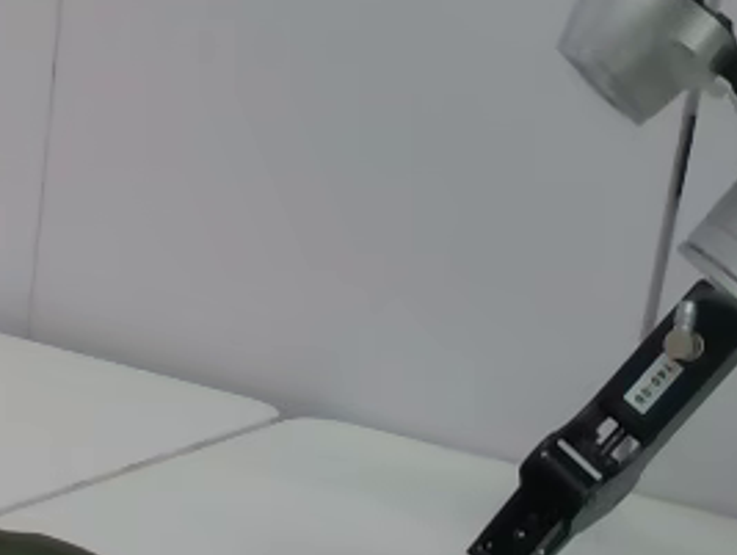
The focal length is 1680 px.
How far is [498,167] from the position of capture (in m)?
0.880

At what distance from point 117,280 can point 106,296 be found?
12 millimetres

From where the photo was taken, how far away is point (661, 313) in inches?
33.71

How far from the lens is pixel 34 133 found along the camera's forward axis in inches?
38.62

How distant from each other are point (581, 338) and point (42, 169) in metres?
0.332

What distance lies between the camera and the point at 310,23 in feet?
2.991

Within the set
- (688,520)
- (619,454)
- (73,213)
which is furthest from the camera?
(73,213)

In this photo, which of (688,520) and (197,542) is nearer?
(197,542)

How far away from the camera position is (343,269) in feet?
3.006

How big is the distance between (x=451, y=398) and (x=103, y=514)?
259 mm

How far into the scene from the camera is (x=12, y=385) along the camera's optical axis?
874 mm

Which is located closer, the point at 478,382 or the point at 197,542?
the point at 197,542

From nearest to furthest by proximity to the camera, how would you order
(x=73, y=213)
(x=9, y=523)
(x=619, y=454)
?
(x=619, y=454) → (x=9, y=523) → (x=73, y=213)

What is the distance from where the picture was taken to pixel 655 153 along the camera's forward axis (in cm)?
84.9

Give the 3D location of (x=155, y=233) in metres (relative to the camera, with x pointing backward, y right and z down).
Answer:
(-0.957, -0.121, -0.025)

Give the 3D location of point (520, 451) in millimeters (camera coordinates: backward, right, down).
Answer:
(-888, 81, 92)

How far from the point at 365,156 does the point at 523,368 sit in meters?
0.142

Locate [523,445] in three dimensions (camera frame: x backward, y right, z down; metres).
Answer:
(-0.887, 0.082, 0.089)

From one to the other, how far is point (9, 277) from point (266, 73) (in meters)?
0.204

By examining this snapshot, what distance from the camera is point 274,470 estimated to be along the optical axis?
0.802 m

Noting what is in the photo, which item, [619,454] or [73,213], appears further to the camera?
[73,213]

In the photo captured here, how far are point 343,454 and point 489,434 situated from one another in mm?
88

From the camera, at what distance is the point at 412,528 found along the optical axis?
744 mm
